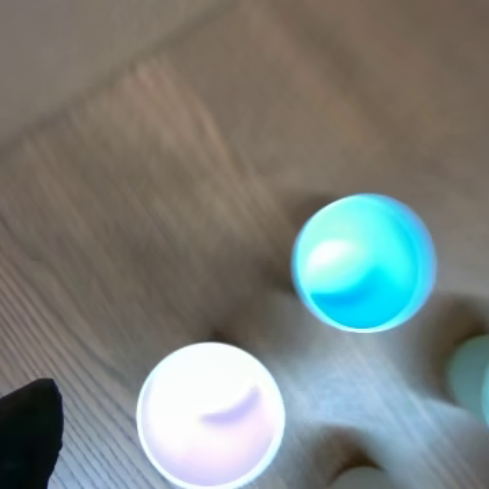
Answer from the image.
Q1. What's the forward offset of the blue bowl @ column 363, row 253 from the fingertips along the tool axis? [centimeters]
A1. Estimated 22.3 cm.

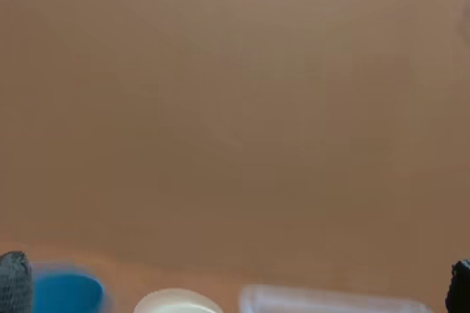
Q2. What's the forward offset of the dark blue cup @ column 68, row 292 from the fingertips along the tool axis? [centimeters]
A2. Estimated 23.4 cm.

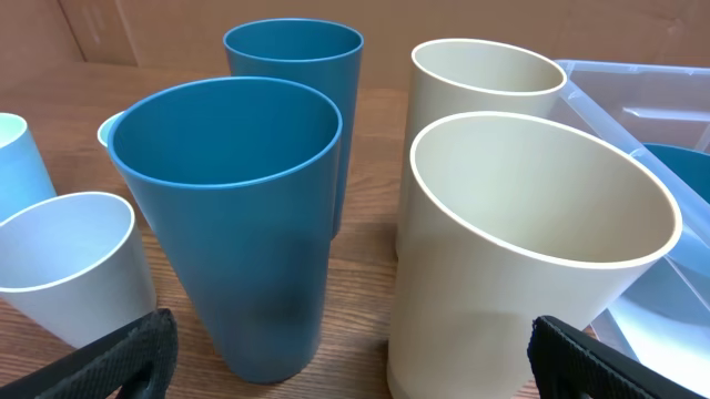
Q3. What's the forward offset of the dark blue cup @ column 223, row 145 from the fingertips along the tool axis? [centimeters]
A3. Estimated 11.1 cm.

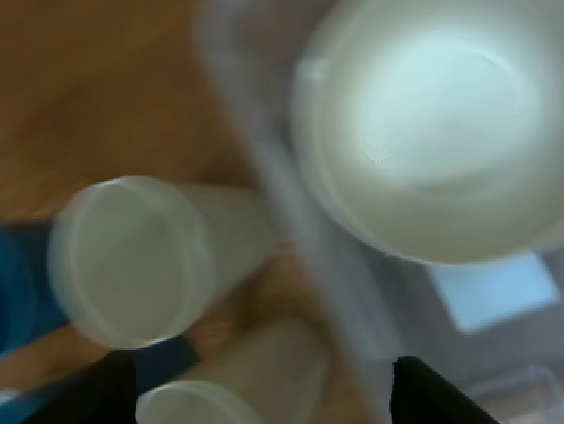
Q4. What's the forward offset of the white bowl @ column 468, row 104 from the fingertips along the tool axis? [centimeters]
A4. Estimated 23.0 cm.

